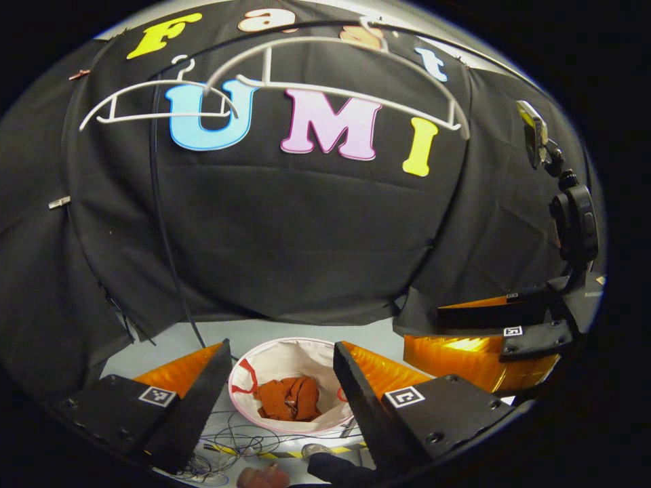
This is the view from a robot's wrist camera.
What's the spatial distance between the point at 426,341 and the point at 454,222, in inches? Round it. I get 39in.
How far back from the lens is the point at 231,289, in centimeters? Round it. Close to 98cm.
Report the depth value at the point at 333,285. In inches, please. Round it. I'd say 43in.
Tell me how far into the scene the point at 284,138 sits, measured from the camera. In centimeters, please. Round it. Somewhere near 64cm.
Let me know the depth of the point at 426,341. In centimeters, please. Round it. Close to 19cm.
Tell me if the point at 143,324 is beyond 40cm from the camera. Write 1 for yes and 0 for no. 1
